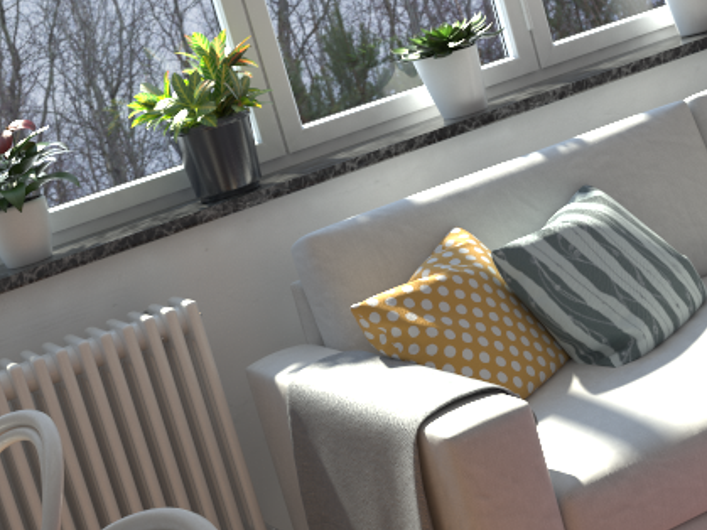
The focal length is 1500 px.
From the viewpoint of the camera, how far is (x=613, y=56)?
161 inches

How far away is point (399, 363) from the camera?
2.86m

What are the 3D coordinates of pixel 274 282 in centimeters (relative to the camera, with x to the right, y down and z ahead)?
(-19, 4, 348)

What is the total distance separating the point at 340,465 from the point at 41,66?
1.28m

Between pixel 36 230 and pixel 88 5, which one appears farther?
pixel 88 5

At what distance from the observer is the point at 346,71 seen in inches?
150

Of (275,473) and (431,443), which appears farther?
(275,473)

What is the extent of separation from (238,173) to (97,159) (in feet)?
1.22

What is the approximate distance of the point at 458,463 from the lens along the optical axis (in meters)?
2.42

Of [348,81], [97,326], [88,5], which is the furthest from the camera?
[348,81]

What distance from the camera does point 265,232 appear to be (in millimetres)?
3468

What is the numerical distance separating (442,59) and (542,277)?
0.87m

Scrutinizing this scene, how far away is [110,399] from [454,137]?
1.08m

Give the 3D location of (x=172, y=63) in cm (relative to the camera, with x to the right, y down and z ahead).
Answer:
(-44, -49, 362)

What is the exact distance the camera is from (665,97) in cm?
391

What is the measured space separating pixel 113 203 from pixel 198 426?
63 centimetres

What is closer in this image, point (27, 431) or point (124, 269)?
point (27, 431)

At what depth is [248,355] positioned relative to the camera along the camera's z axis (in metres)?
3.47

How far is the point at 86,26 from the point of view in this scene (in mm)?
3526

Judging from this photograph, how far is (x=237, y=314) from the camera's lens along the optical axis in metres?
3.45

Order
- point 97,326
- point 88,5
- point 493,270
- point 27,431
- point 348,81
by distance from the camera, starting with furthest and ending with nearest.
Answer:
point 348,81, point 88,5, point 97,326, point 493,270, point 27,431

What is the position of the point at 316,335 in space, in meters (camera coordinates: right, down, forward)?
(-0.08, 0.15, 3.30)

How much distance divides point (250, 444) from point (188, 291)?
39cm
